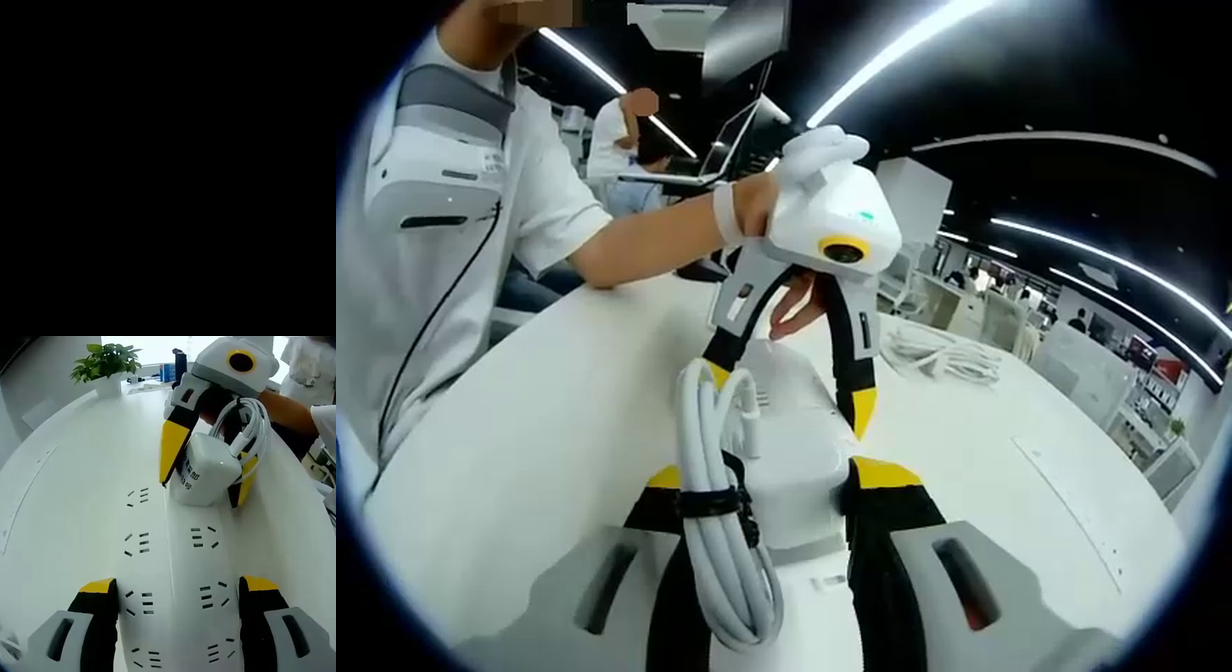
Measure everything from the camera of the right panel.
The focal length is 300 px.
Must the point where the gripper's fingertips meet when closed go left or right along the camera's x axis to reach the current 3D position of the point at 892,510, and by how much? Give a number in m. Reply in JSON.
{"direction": "right", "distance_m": 0.019}

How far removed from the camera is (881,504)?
0.237ft

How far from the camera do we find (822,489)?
9.3 centimetres

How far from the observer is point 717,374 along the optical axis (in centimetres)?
17.8

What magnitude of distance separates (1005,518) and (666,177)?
81.5cm

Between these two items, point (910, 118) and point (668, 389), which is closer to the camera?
point (668, 389)

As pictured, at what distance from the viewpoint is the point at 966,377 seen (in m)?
0.425

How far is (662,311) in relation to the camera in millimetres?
352

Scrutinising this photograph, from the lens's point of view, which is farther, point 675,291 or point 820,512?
point 675,291

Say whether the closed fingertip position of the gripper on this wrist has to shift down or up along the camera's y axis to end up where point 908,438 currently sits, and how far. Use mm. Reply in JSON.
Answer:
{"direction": "down", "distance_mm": 42}

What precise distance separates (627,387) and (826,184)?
0.656 ft

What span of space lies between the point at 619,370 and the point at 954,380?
18.28 inches

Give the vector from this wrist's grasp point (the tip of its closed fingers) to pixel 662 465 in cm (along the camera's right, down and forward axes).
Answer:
(-8.4, 2.3, 2.7)

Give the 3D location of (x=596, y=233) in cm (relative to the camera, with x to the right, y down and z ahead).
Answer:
(-24.2, -13.0, 31.0)

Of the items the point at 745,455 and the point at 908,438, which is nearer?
the point at 745,455

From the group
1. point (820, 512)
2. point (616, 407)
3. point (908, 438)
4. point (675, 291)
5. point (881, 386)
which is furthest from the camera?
point (675, 291)

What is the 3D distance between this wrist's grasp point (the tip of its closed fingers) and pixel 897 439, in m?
0.154

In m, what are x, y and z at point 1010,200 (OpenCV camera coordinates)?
(3.509, -2.066, 3.188)

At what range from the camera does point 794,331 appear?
24.8 centimetres

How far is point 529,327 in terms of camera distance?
22.2 cm

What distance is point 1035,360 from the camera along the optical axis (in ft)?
4.283

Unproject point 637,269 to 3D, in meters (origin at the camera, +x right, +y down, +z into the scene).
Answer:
(-0.178, -0.080, 0.323)

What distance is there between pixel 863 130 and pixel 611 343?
14.152ft

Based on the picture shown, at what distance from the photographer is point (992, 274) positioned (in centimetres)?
406.9

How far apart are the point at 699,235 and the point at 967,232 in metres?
5.448

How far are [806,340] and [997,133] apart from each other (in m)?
3.447

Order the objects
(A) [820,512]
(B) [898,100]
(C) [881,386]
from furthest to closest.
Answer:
(B) [898,100]
(C) [881,386]
(A) [820,512]
